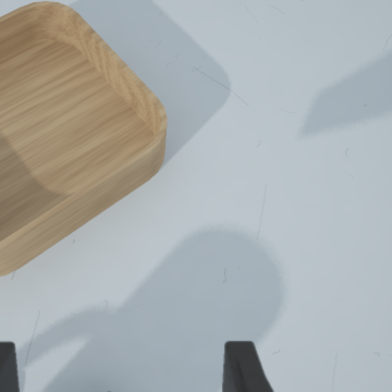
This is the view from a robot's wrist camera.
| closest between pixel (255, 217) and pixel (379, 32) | Pixel (255, 217) |
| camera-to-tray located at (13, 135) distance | 29.8 cm |
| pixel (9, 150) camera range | 29.2 cm |
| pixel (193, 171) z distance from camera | 30.3 cm |
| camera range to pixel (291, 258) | 28.4 cm |
